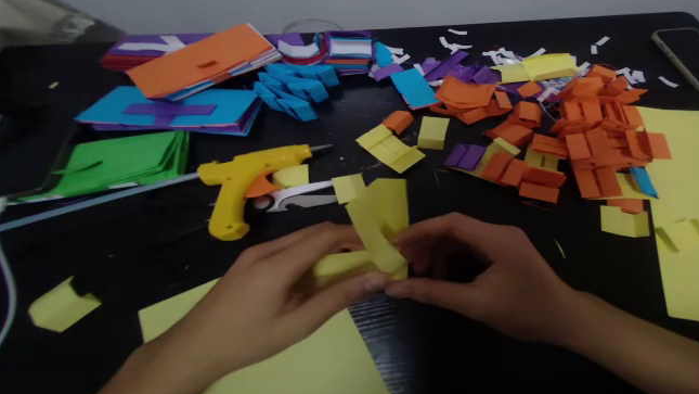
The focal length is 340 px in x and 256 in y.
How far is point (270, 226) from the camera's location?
374mm

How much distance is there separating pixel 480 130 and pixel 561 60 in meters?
0.160

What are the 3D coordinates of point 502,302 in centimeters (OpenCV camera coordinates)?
(9.9, 9.0, 23.1)

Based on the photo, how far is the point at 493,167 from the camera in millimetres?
334

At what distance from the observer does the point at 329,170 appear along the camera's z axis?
1.256 feet

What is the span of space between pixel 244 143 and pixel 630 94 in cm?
45.8

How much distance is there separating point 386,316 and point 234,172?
0.342 metres

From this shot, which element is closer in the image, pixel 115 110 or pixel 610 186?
pixel 610 186

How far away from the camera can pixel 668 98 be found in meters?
0.338

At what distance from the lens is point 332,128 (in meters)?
0.413

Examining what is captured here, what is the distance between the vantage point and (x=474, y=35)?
0.417 metres

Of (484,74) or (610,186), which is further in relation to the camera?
(484,74)

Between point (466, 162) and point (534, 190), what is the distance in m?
0.077

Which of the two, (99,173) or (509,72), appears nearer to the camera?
(509,72)

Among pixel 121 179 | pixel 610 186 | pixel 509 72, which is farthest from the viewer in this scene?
pixel 121 179

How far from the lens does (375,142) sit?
14.72 inches

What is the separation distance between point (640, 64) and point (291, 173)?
0.486 metres

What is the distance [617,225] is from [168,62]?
534 millimetres

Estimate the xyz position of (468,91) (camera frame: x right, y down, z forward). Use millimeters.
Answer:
(140, -165, 376)

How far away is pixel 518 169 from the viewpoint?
1.069ft

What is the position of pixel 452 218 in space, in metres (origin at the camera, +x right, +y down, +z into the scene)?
(0.071, 0.021, 0.241)

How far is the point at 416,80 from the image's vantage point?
39.5 centimetres

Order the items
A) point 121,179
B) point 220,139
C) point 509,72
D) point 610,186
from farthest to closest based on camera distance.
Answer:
point 220,139
point 121,179
point 509,72
point 610,186
